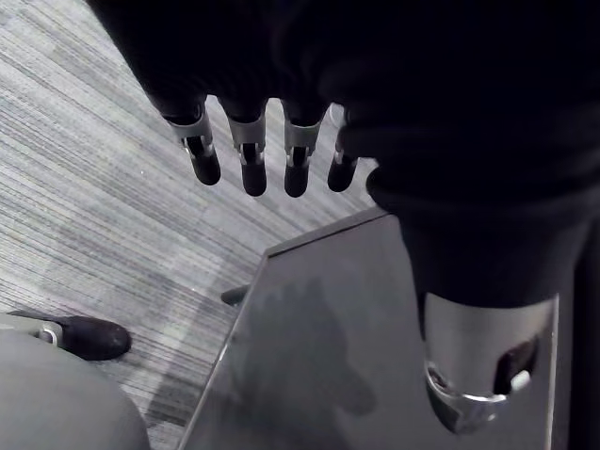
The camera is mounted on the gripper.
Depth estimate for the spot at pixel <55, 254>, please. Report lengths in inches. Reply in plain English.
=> The depth of the spot at pixel <55, 254> is 19.8 in.
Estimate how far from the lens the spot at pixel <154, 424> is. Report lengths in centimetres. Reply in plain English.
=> The estimated depth of the spot at pixel <154, 424> from the camera is 53.4 cm.
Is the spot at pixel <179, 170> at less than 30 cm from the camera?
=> no
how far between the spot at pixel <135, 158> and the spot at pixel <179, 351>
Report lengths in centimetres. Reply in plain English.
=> The spot at pixel <135, 158> and the spot at pixel <179, 351> sit about 40.2 cm from each other.
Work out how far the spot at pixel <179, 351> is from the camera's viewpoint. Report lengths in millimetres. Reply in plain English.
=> The spot at pixel <179, 351> has a depth from the camera of 573 mm.
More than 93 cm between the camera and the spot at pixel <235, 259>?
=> no
